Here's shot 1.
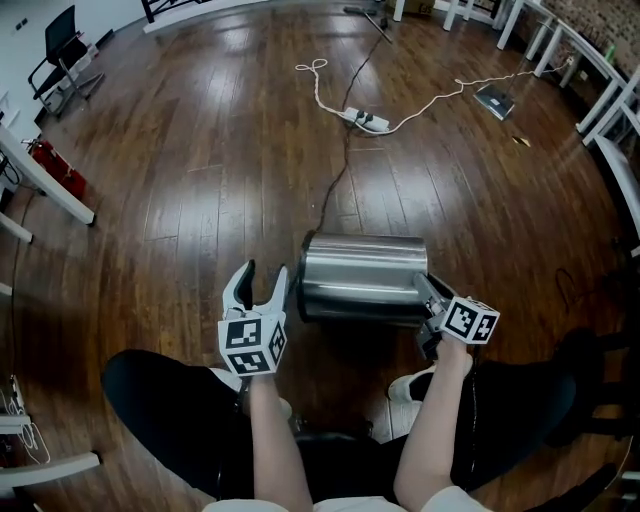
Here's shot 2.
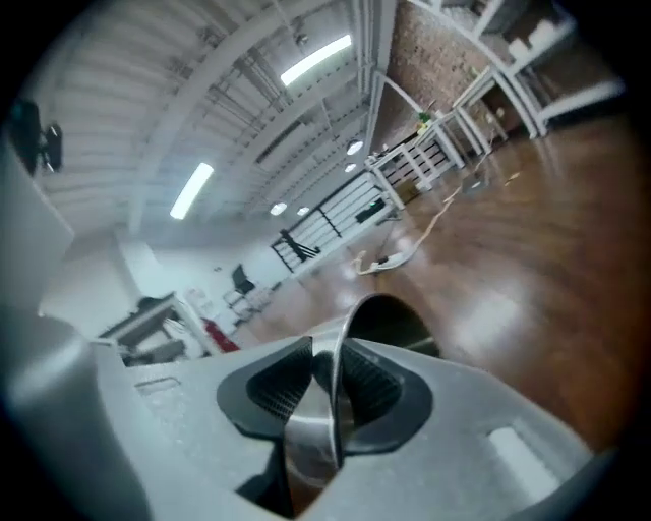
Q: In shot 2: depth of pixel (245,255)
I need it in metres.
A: Its depth is about 4.19 m.
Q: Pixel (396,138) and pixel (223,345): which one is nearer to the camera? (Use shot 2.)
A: Pixel (223,345) is nearer the lens.
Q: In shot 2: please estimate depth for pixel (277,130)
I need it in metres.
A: About 2.46 m from the camera.
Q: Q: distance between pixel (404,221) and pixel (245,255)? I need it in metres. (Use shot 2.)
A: Just about 4.25 m.
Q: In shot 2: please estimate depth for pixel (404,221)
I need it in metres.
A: Maybe 1.39 m.
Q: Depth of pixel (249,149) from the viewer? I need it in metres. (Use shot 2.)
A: It's 2.60 m away.
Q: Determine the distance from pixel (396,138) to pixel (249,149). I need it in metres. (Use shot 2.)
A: Best guess: 4.03 m.
